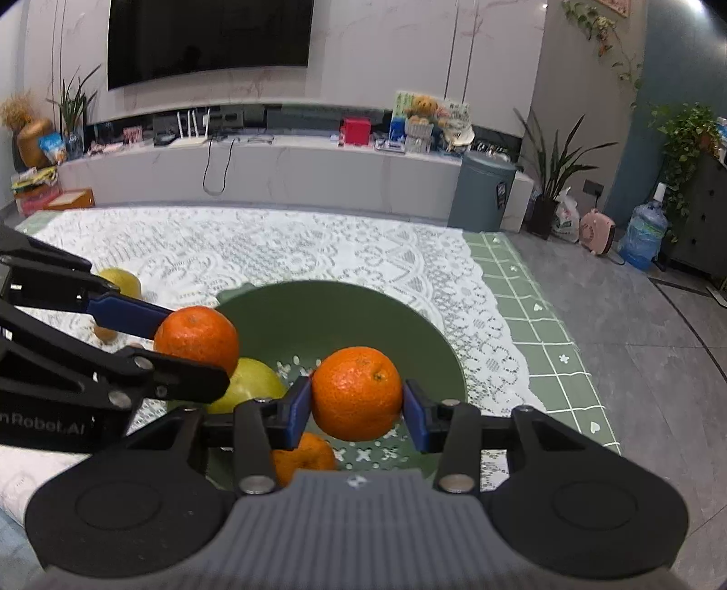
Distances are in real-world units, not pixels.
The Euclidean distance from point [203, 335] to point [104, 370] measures 59 mm.
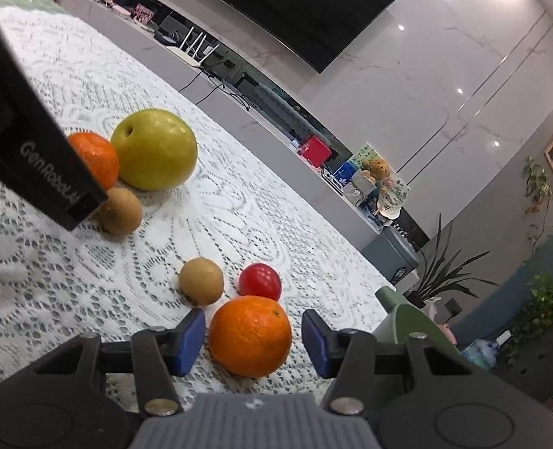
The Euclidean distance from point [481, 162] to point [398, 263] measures 948 mm.
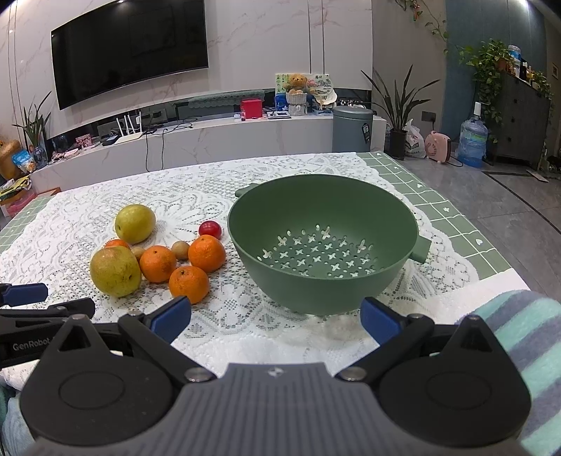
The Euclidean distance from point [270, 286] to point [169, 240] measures 222 mm.
